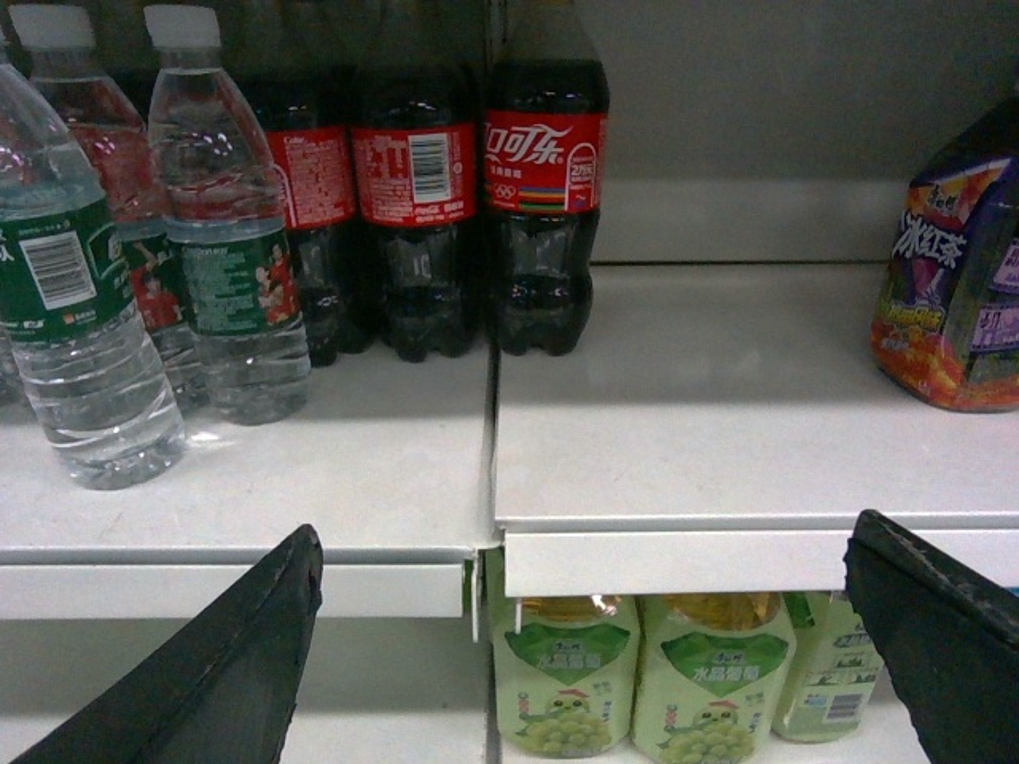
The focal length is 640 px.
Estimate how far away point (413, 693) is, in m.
0.491
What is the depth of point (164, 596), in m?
0.306
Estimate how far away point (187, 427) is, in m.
0.369
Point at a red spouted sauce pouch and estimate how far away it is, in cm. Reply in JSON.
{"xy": [946, 319], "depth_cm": 36.4}
